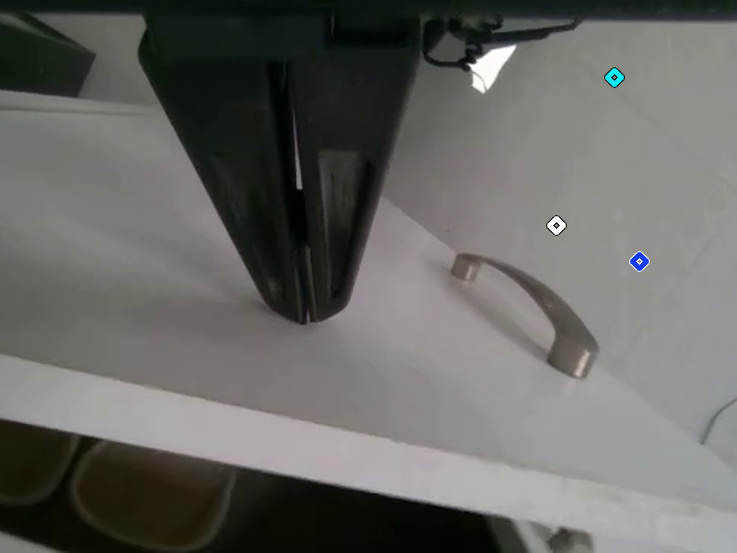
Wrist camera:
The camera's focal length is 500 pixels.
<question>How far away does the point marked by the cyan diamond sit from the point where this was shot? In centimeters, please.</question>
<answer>98</answer>
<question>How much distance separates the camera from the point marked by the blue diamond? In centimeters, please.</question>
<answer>110</answer>
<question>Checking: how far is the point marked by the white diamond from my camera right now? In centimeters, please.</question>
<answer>104</answer>
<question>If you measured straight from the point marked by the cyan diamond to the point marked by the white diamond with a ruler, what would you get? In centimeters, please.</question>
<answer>30</answer>
